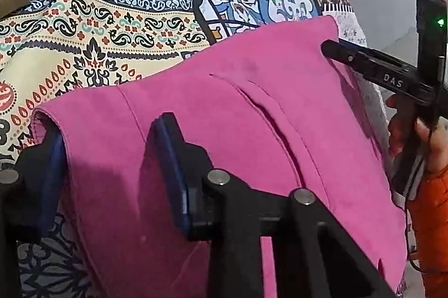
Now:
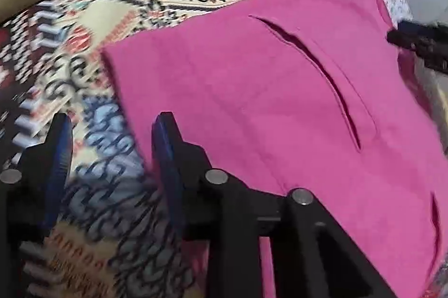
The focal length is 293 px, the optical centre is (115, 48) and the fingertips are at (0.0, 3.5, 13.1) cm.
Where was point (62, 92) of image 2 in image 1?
out of view
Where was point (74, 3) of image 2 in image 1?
[1, 44]
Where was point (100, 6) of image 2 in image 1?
[29, 55]
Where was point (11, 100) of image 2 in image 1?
out of view
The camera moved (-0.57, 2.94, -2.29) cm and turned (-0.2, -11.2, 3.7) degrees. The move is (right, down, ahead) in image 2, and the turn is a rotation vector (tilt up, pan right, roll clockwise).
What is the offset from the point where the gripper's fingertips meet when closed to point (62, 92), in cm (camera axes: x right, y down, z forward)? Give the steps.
Match in image 1: out of view, so can't triangulate
Depth by eye ≈ 13.8 cm
Right of the camera = (x - centre x) * depth / focal length = (62 - 115) * 13.8 / 293 = -2.5 cm
Down from the camera = (y - centre y) * depth / focal length = (92 - 48) * 13.8 / 293 = 2.1 cm
Offset = (right, down, depth) - fingertips = (-2.5, 2.1, 13.8) - (0.0, 3.5, 13.1) = (-2.5, -1.4, 0.7) cm
Would the fingertips close on that exact spot? maybe
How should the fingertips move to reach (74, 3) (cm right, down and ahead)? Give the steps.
Match in image 1: (1, 44)
Lens distortion: small
With the camera's turn undone = (1, 44) rotated by (0.2, 11.2, -3.7) degrees = (63, 48)
Disparity in y = 48 - 3 = 45 px
Pixels from centre = 48 - 48 = 0 px
Depth = (focal length * move down - pixels from centre * move ahead) / disparity = (293 * 2.94 - 0 * (-2.29)) / 45 = (861.42 - 0) / 45 = 861.42 / 45 = 19.1 cm
Right of the camera = (x - centre x) * depth / focal length = (74 - 115) * 19.1 / 293 = -2.7 cm
Down from the camera = (y - centre y) * depth / focal length = (3 - 48) * 19.1 / 293 = -2.9 cm
Offset = (right, down, depth) - fingertips = (-2.7, -2.9, 19.1) - (0.0, 3.5, 13.1) = (-2.7, -6.4, 6.0) cm
Would the fingertips close on that exact spot? no
